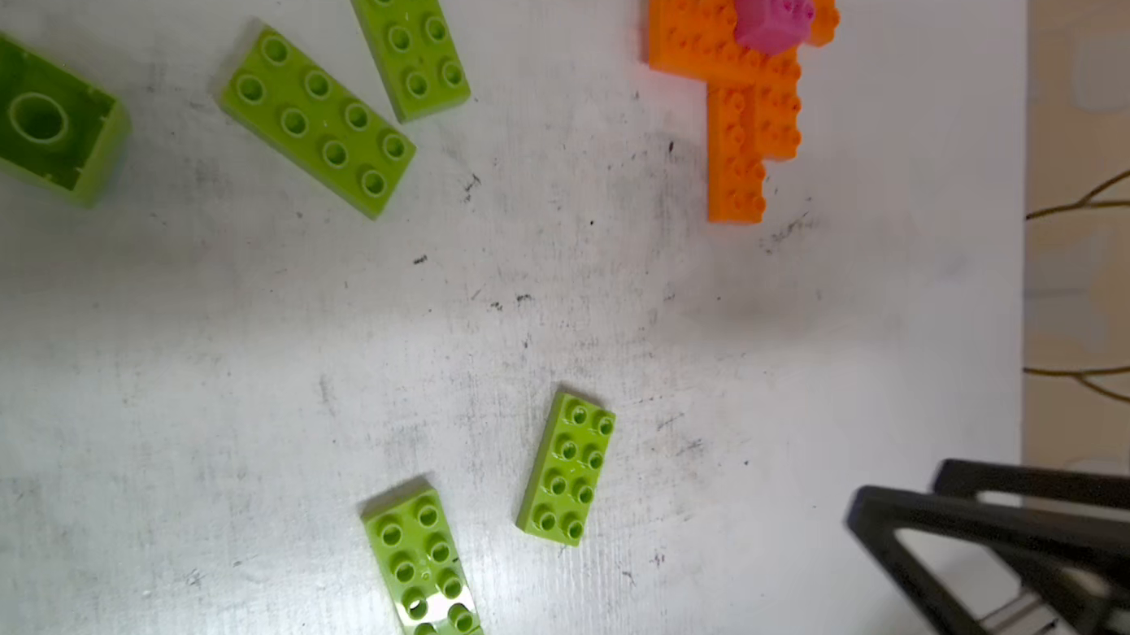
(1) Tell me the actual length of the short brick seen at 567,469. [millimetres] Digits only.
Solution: 62
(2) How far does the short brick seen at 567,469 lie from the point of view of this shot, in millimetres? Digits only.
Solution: 254
